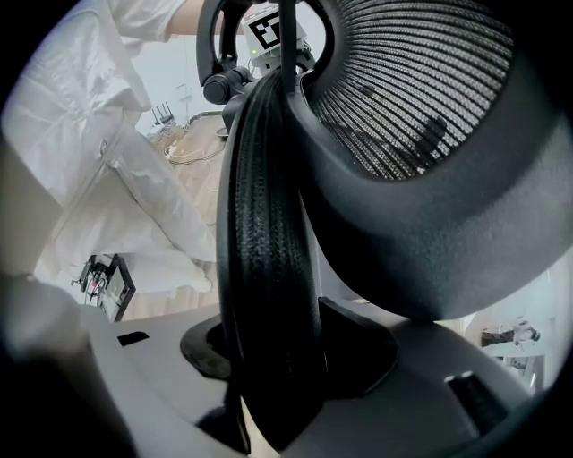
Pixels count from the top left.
depth of the point at [203, 162]
Reply in plain English.
The point at [203, 162] lies at roughly 1.26 metres from the camera.
The point at [209, 145] is how far from the camera? Reply in plain English.
The point at [209, 145] has a depth from the camera of 1.36 metres.
camera to the point at [187, 168] distance pls
Reply in plain English.
Looking through the camera, the point at [187, 168] is about 1.22 metres away.
